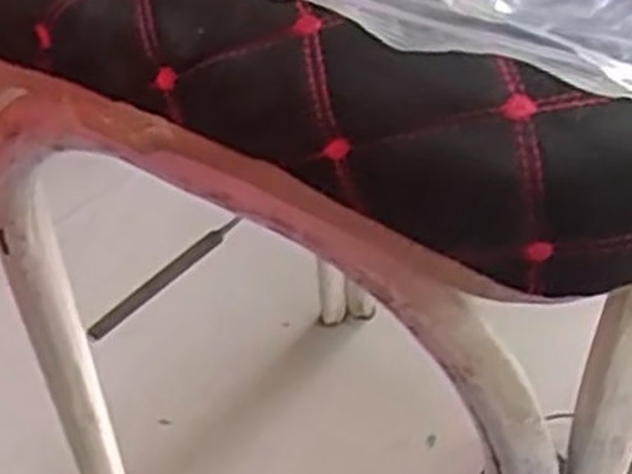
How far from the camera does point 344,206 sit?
0.241 meters

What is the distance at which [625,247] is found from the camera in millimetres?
229

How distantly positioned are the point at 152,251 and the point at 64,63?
25.03 inches

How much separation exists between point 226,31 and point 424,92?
0.058 m

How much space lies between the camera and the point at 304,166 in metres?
0.242

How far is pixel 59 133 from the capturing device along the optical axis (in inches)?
12.33

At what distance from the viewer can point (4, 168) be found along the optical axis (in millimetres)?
354

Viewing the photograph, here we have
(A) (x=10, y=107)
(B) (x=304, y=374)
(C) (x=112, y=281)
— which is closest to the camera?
(A) (x=10, y=107)

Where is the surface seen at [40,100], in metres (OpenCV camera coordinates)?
(-0.089, -0.044, 0.305)

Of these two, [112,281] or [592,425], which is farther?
[112,281]

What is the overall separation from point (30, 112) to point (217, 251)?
542 millimetres

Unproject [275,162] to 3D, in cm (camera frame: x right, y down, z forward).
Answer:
(-1.1, -1.9, 24.8)

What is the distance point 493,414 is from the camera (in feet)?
0.894

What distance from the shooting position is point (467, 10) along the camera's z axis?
228 millimetres

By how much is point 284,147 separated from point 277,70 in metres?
0.019

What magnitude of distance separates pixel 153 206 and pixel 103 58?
62.5 cm

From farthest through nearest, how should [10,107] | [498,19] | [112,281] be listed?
[112,281] > [10,107] > [498,19]

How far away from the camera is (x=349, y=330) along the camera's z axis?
771 millimetres

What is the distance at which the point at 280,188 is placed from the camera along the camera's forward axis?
0.255 metres

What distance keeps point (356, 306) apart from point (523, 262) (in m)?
0.536

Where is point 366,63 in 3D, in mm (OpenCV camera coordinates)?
(12, -43, 236)

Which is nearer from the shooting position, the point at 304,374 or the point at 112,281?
the point at 304,374
